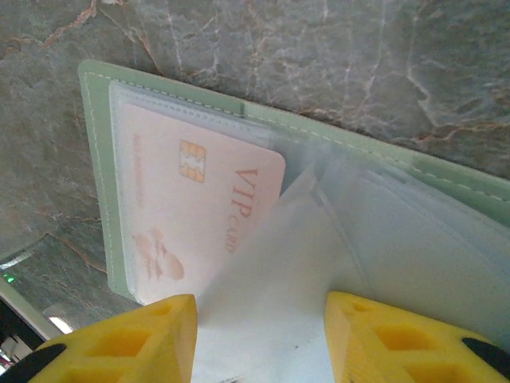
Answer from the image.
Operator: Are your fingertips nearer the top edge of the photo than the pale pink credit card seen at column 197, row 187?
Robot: No
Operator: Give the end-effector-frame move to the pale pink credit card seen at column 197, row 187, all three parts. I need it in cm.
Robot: Left 1.9 centimetres, then up 3.1 centimetres, then forward 1.8 centimetres
